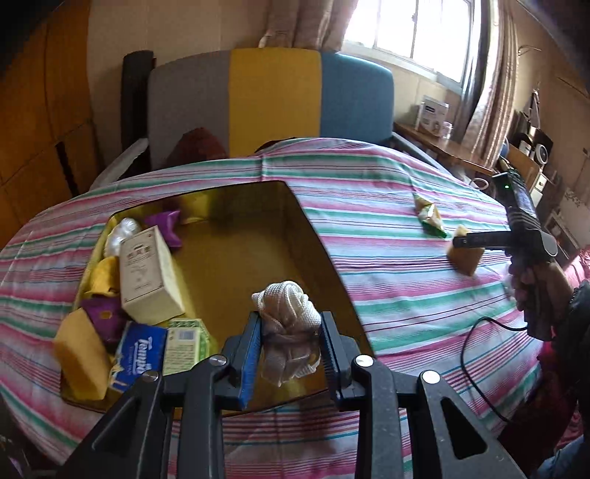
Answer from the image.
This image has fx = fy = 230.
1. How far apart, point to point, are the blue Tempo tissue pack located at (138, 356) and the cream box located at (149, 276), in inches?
3.0 inches
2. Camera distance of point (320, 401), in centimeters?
16.6 centimeters
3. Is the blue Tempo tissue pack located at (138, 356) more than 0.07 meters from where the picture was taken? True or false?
true
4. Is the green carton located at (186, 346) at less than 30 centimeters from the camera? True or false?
true
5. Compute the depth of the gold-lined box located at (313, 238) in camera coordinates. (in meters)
0.240 meters
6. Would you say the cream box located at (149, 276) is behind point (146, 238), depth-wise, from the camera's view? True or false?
false
